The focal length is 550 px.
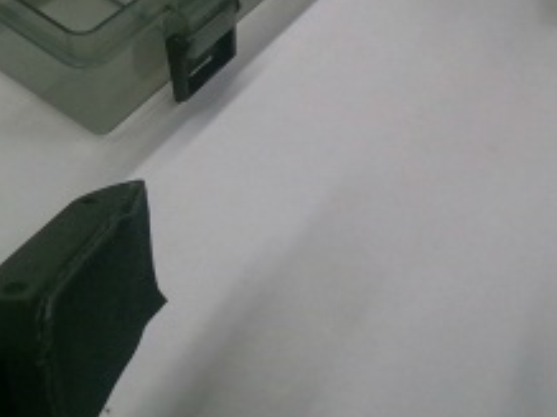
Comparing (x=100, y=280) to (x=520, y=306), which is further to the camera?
(x=520, y=306)

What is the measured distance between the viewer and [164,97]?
0.175 metres

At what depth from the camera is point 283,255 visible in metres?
0.154

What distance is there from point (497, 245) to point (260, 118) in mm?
84

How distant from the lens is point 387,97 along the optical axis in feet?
0.622

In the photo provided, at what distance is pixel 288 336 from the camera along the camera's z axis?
0.470 feet

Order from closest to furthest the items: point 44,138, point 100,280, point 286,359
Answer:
point 100,280, point 286,359, point 44,138

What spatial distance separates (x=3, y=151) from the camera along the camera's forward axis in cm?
15.8

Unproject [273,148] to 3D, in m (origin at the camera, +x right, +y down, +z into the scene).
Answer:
(-0.001, -0.019, 0.172)

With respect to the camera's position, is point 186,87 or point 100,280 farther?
point 186,87

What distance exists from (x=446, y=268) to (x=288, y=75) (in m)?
0.083

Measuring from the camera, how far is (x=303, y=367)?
0.460 ft

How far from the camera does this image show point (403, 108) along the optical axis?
188mm

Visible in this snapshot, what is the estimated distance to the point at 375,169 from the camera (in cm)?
17.4

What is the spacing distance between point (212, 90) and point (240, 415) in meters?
0.101

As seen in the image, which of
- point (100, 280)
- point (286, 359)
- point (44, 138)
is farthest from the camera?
point (44, 138)

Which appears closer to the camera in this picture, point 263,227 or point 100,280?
point 100,280

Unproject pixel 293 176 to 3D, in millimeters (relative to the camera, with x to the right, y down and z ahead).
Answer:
(5, -10, 168)

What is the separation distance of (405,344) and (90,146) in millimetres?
106

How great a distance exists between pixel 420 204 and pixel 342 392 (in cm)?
6.4

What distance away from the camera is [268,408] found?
0.134 m

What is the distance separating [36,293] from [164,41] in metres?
0.103

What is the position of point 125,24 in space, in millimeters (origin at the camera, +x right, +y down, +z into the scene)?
(-37, -45, 136)
